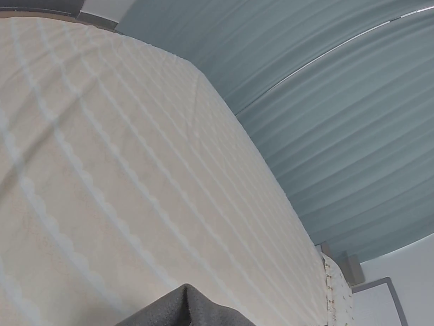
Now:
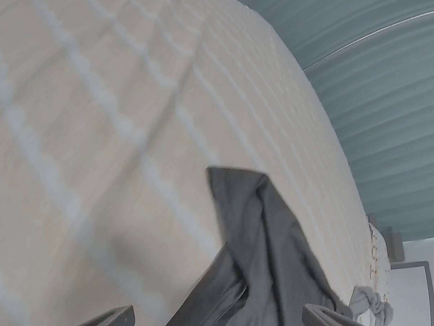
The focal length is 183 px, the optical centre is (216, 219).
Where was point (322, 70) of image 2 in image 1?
[258, 111]
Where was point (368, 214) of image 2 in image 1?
[318, 244]
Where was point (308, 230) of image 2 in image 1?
[202, 286]
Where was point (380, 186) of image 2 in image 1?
[327, 214]
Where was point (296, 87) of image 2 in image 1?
[216, 130]
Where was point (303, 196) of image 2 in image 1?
[195, 248]
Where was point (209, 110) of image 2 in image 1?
[58, 175]
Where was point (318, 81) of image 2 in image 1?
[255, 122]
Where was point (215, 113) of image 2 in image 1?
[65, 176]
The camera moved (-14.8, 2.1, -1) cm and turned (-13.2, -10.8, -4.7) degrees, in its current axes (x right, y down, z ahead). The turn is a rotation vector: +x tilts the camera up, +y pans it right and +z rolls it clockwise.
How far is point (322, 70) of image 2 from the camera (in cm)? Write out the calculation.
In image 1: (258, 111)
Lens distortion: too large to triangulate
Depth ≈ 94.6 cm
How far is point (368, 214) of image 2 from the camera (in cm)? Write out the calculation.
In image 1: (318, 244)
Lens distortion: too large to triangulate
Depth ≈ 135.9 cm
